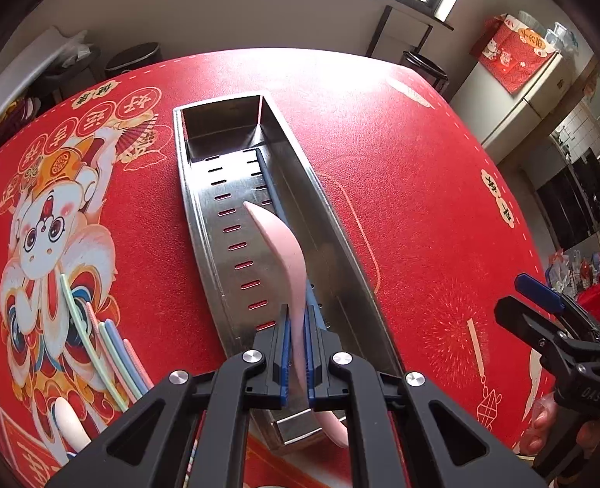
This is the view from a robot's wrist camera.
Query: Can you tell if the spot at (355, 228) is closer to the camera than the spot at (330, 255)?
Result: Nope
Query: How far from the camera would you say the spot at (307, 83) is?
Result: 29.5 cm
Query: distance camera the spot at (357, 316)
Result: 15.8 cm
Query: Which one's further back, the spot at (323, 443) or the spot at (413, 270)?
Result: The spot at (413, 270)
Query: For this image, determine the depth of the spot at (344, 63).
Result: 35.9 cm
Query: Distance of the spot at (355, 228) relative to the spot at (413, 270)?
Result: 6.7 cm
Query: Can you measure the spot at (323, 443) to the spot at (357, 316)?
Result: 10.4 cm
